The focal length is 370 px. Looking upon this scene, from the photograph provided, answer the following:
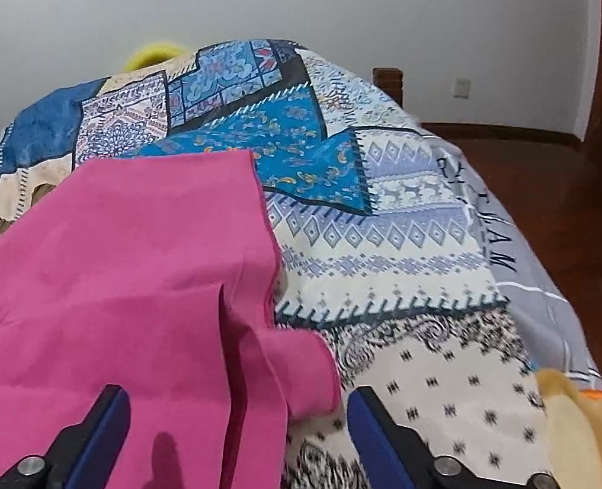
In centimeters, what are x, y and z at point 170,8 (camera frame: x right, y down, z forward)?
(-42.4, -90.2, 109.4)

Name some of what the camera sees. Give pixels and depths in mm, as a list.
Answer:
- pants [105, 324]: 140 mm

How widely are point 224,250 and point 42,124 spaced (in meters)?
0.58

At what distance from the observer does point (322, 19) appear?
4.005 feet

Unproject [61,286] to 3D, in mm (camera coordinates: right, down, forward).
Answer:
(-149, 22, 194)

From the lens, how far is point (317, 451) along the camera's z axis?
165 mm

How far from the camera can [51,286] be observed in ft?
0.63

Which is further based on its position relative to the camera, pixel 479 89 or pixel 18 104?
pixel 479 89

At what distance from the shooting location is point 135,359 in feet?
0.44

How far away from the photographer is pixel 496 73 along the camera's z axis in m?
1.42

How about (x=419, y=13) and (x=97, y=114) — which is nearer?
(x=97, y=114)

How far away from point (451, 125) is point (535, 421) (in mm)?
1675

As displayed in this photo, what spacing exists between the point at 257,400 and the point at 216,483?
1.46 inches

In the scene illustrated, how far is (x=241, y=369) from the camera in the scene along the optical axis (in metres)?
0.14

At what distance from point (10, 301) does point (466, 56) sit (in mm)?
1747

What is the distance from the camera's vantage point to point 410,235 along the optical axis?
290 millimetres

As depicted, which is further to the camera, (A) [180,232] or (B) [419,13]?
(B) [419,13]

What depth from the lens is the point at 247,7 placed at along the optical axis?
1.15 m
